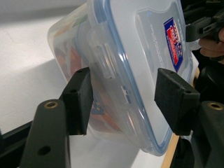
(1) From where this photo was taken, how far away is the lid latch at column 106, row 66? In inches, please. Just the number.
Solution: 3.8
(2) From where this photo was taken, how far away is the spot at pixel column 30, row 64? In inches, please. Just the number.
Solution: 5.6
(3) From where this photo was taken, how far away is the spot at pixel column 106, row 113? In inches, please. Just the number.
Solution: 4.9
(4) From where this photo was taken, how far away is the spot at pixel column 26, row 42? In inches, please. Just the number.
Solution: 5.9
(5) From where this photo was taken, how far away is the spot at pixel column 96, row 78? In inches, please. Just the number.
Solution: 4.3
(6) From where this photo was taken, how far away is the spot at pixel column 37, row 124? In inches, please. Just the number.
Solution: 2.4
